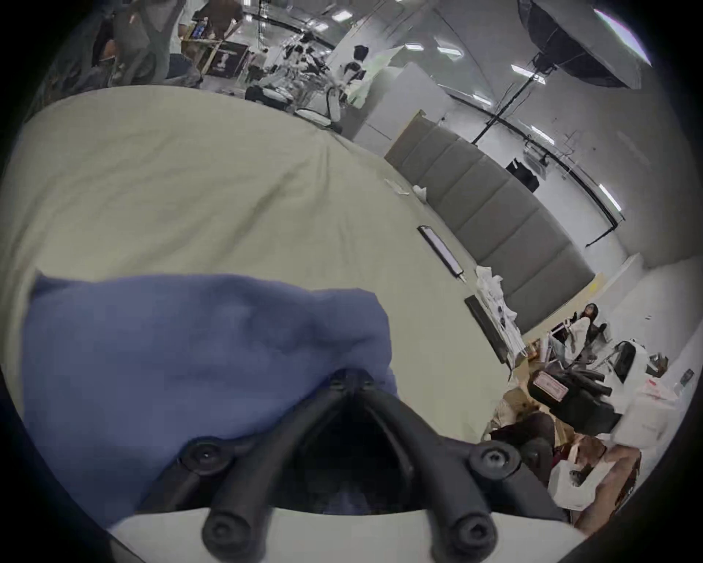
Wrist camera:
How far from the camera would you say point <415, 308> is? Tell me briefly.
Point <415, 308> has a depth from the camera of 270mm.
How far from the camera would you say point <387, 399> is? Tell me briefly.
Point <387, 399> has a depth from the camera of 78mm.
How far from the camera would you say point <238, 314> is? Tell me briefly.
Point <238, 314> has a depth from the camera of 112mm.
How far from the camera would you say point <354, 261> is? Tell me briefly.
Point <354, 261> has a depth from the camera of 254mm.
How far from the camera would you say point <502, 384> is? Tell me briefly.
Point <502, 384> has a depth from the camera of 293mm.
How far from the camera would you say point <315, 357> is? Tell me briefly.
Point <315, 357> has a depth from the camera of 118mm.
